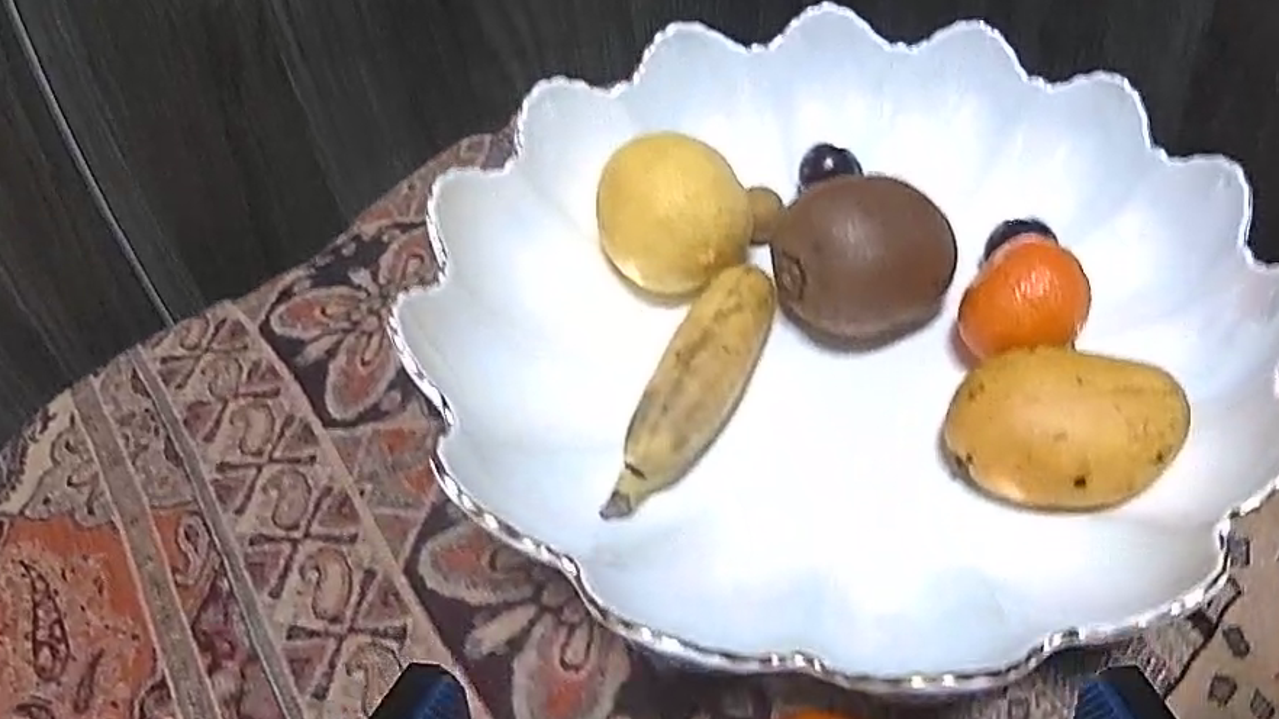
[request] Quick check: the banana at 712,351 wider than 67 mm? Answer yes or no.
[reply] no
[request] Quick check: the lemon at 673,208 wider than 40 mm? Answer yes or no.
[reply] yes
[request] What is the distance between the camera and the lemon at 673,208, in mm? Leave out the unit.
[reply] 295
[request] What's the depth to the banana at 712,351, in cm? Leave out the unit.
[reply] 27.4
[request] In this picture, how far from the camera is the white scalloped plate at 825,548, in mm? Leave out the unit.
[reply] 266
